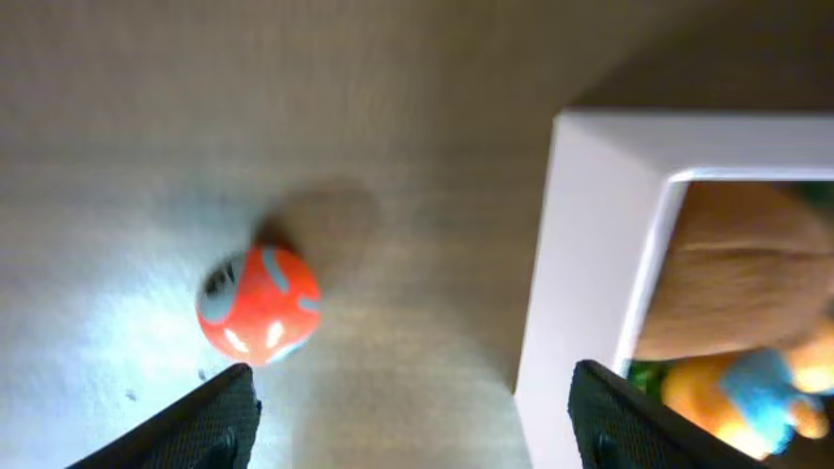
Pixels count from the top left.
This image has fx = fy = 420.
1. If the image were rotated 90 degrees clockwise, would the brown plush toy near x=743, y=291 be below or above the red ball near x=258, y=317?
below
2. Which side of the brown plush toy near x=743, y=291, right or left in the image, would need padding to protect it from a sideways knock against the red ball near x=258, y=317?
left
